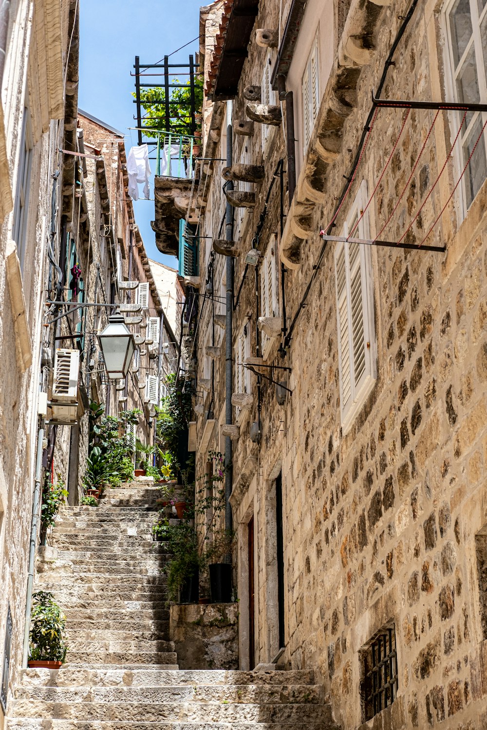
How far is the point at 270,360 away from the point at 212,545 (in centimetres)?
332

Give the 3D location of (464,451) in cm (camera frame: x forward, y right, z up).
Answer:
(429, 100, -39)

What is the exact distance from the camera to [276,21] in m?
11.4

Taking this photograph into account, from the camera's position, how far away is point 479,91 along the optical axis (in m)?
4.52

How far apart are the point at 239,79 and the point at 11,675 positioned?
10.1 metres

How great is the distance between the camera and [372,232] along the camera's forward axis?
6145mm

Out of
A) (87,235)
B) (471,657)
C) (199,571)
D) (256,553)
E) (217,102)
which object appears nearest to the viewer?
(471,657)

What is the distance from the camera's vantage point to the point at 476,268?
4258mm

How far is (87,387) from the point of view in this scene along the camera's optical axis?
20.3m

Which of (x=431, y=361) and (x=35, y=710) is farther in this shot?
(x=35, y=710)

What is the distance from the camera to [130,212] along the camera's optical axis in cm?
3291

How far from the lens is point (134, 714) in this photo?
6.80 m

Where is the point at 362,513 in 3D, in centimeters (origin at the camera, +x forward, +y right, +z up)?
(613, 77, -96)

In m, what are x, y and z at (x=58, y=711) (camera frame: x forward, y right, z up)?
(6.79, -1.32, -2.48)

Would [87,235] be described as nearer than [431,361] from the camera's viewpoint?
No

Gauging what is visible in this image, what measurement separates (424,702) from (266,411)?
241 inches

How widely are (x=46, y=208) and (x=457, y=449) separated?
19.5 ft

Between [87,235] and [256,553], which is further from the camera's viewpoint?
[87,235]

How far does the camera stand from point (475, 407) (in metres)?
4.18

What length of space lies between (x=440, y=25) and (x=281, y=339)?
497cm

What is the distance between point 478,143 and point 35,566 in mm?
10778

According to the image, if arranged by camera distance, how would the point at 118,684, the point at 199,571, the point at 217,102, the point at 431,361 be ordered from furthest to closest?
the point at 217,102 → the point at 199,571 → the point at 118,684 → the point at 431,361

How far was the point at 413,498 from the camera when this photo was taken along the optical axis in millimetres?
5016
